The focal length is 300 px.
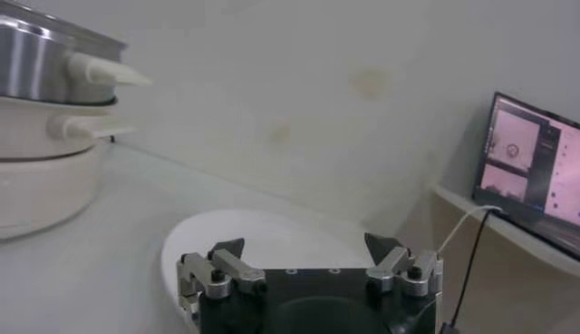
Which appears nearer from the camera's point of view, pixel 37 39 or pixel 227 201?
pixel 37 39

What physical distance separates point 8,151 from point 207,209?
0.972 feet

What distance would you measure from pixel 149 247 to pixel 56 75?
21.2cm

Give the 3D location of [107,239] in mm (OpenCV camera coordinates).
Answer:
(-225, 81, 360)

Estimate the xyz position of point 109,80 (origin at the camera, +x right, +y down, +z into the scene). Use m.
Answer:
(-0.178, -0.089, 0.287)

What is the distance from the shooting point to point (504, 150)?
25.97 inches

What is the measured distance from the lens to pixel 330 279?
155 mm

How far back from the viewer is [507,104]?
66.9cm

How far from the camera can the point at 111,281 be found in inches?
11.78

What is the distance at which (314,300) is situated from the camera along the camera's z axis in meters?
0.137

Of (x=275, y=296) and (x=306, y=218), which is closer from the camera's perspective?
(x=275, y=296)

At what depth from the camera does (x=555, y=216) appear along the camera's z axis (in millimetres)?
661

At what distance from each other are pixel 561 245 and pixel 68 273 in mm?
631

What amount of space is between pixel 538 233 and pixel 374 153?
34.8 cm

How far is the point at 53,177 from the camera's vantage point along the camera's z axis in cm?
30.8

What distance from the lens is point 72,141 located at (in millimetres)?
308

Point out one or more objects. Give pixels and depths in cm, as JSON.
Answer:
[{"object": "laptop screen", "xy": [532, 160], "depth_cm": 66.7}]

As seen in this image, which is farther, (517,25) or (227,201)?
(517,25)
